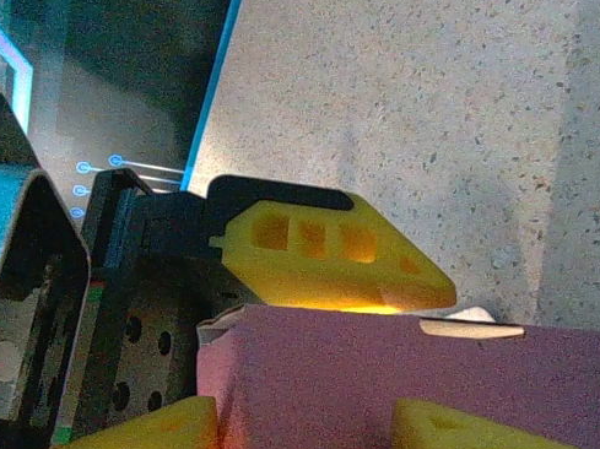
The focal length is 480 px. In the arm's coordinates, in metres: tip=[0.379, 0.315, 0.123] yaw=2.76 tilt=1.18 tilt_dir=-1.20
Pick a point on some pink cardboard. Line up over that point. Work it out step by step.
Pink cardboard: at (304, 383)
Going straight down, the gripper lands at: (307, 422)
Error right in the picture ≈ 0.005 m
Error up in the picture ≈ 0.007 m
Picture right, in the arm's axes = (cos(yaw), sin(yaw)) = (cos(2.76), sin(2.76)) = (-0.928, 0.372)
Picture up, in the arm's axes = (-sin(yaw), cos(yaw)) = (-0.372, -0.928)
Move = error right × picture right + error up × picture up = 0.005 × (-0.928, 0.372) + 0.007 × (-0.372, -0.928) = (-0.007, -0.005) m
Goal = tip + move = (0.379, 0.315) + (-0.007, -0.005) = (0.372, 0.310) m
Length of the move = √((-0.007)² + (-0.005)²) = 0.009 m
Lined up before moving (within 0.02 m)? 0.009 < 0.02, so yes
